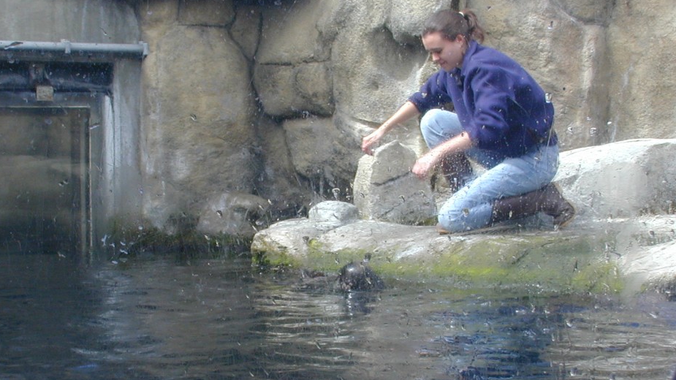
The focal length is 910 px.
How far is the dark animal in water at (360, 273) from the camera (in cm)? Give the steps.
Edge pixels: (338, 280), (383, 280)
Real size ≈ 25.6 cm
Apparent size = 383 - 338 = 45 px
Depth = focal length · real size / apparent size = 910 · 25.6 / 45 = 517.7 cm
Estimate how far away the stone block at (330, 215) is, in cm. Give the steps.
Edge pixels: (307, 214), (359, 214)
Real size ≈ 38.0 cm
Apparent size = 359 - 307 = 52 px
Depth = focal length · real size / apparent size = 910 · 38.0 / 52 = 665.0 cm
